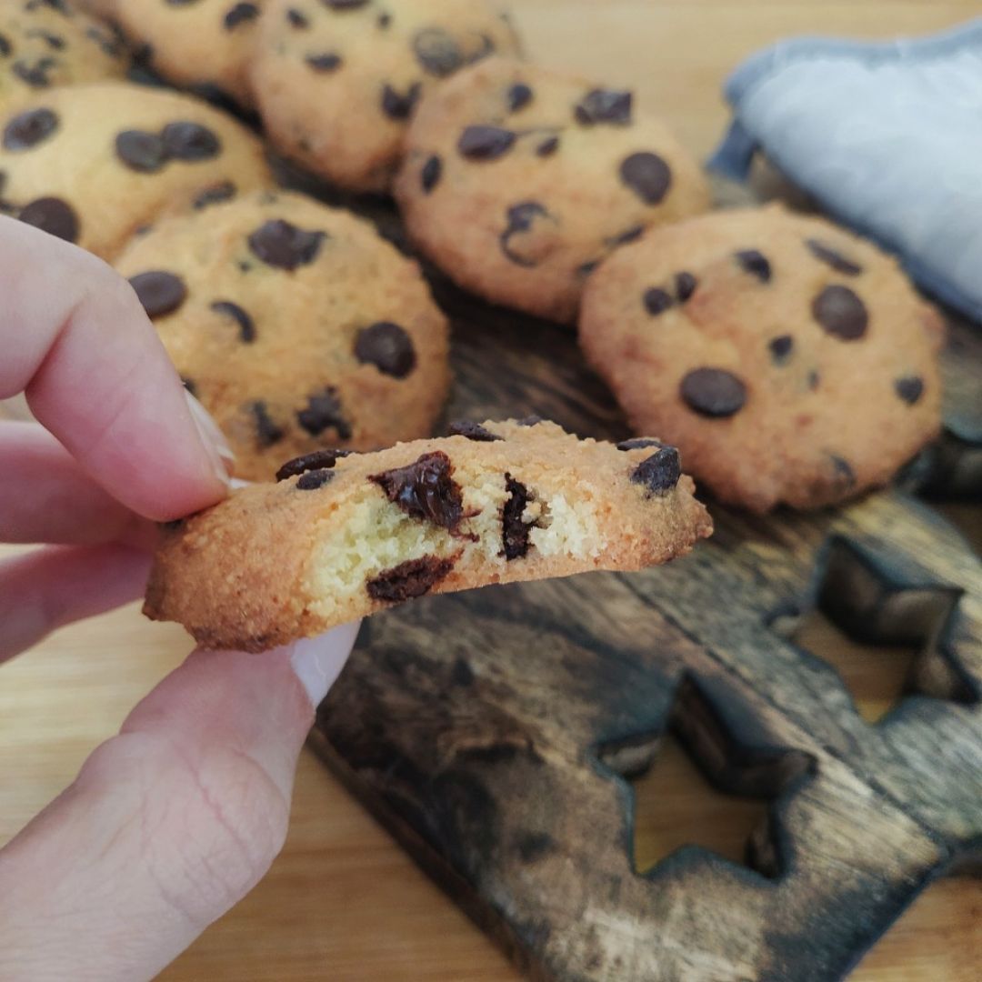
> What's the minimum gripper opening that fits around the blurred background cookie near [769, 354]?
0.062 m
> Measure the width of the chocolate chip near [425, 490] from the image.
0.011 m
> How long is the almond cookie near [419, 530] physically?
0.063 m
